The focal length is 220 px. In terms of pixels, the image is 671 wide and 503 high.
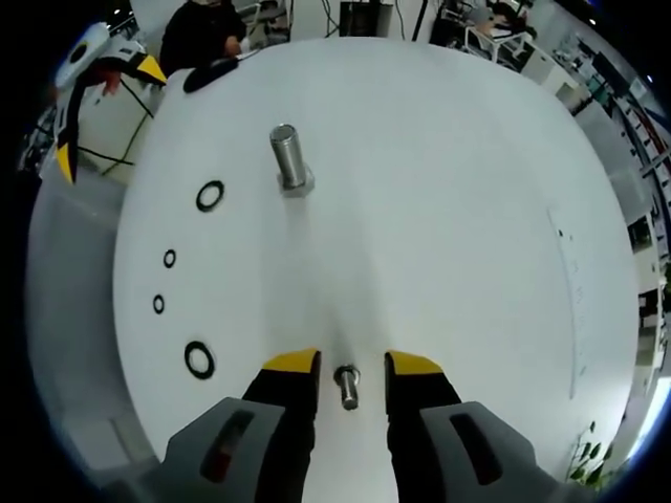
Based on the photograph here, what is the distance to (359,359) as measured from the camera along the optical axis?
0.514 ft

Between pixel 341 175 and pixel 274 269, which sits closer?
pixel 274 269

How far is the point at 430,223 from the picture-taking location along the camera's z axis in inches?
7.34

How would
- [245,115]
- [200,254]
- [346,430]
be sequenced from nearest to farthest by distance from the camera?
1. [346,430]
2. [200,254]
3. [245,115]

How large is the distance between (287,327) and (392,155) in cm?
18.6

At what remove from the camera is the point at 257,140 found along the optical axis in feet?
0.671

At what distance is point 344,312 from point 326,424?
0.097 metres

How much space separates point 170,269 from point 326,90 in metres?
0.277

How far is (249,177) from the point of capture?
192 millimetres

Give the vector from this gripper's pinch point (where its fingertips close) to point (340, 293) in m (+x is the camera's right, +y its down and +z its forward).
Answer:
(-0.007, -0.033, 0.044)

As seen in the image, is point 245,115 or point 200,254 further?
point 245,115

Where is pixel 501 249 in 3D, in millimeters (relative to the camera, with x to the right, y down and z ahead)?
(158, -6, 183)

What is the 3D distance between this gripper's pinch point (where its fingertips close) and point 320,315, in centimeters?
4.7

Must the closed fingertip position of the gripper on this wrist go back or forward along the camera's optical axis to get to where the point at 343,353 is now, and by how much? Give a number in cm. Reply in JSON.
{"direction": "forward", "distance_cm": 3.2}

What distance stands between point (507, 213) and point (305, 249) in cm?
21.7

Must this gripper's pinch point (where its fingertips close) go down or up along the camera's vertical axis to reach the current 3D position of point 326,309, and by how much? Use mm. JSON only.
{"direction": "up", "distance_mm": 21}

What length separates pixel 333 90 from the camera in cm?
23.0

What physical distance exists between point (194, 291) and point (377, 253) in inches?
6.47

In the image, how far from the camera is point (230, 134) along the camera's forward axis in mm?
208

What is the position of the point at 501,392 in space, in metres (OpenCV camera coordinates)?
(0.156, 0.135, 0.148)

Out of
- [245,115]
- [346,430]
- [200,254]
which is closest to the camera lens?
[346,430]

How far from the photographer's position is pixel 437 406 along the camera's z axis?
2.31 inches

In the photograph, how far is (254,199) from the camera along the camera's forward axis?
187 mm

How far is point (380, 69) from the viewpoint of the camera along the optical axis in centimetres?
25.0

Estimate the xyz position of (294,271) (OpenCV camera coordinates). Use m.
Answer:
(-0.039, 0.012, 0.172)

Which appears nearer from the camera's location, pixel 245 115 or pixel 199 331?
pixel 199 331
